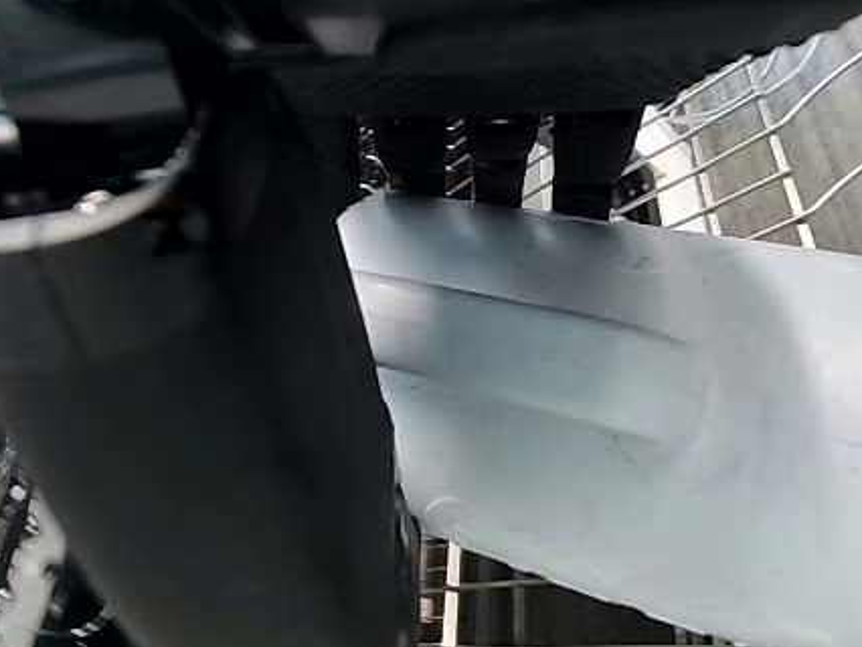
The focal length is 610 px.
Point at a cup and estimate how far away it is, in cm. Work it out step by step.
Location: (668, 415)
Edge pixels: (613, 602), (667, 231)
Apparent span = sqrt((667 - 613)^2 + (602 - 231)^2) = 375 px
Actual span ≈ 6.5 cm
Depth = focal length * actual span / apparent span = 610 * 6.5 / 375 = 10.6 cm
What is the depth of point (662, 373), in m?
0.102
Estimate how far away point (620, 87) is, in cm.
7.4
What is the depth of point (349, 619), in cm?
7.1
